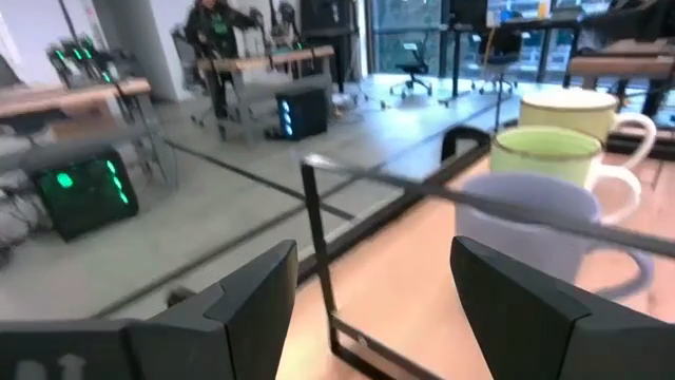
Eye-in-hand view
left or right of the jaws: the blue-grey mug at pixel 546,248 Right.
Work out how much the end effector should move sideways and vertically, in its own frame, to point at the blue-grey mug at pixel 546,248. Right by 10.5 centimeters and down by 3.9 centimeters.
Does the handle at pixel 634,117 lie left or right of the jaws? Right.
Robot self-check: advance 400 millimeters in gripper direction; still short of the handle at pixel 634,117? No.
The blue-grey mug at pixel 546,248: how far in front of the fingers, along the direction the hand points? 7.3 centimeters.
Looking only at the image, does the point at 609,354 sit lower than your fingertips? Yes.
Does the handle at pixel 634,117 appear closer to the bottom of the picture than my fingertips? No.
